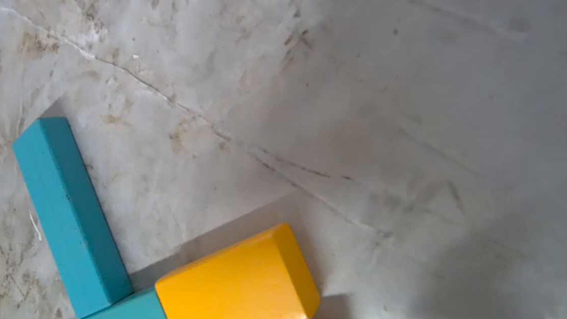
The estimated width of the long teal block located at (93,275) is 3.2 centimetres.
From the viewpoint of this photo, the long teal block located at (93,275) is 15.7 centimetres away.
